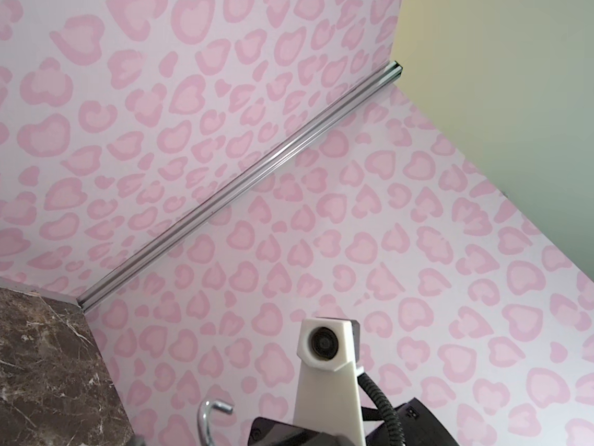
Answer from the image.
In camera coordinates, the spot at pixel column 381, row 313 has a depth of 79.5 cm.
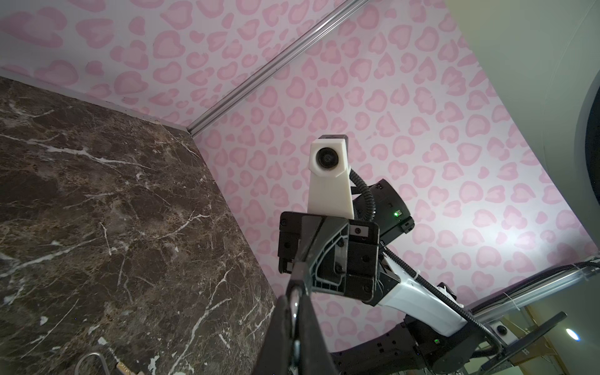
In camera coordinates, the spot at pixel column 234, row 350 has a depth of 45.7 cm.
